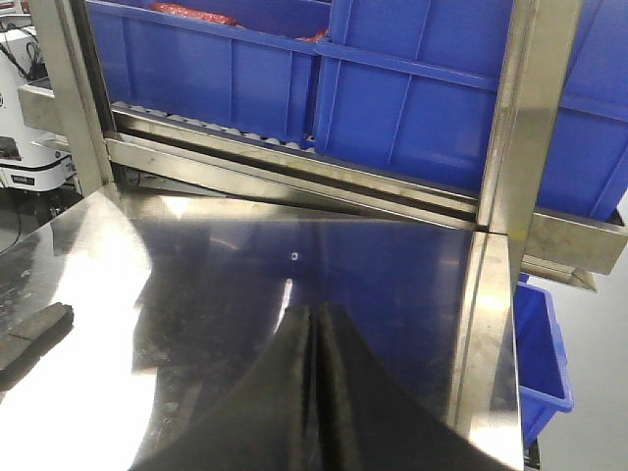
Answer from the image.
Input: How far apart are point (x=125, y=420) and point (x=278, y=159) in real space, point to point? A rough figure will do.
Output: 43 cm
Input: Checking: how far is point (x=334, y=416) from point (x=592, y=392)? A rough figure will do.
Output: 146 cm
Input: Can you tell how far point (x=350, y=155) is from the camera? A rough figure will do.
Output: 76 cm
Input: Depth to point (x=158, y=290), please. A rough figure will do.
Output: 54 cm
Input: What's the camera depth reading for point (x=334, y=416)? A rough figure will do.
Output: 8 cm
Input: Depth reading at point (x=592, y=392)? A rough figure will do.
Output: 128 cm
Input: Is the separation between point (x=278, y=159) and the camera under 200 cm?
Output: Yes
